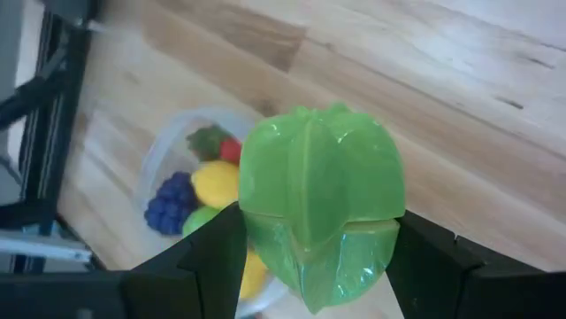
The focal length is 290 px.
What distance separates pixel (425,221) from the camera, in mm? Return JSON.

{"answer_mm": 84}

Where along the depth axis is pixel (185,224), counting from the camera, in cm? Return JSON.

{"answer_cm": 26.3}

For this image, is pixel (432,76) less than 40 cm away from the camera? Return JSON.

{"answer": true}

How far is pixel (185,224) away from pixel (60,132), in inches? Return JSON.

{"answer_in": 11.4}

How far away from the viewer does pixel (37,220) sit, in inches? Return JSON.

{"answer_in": 17.5}

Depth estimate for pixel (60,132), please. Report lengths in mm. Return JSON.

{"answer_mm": 407}

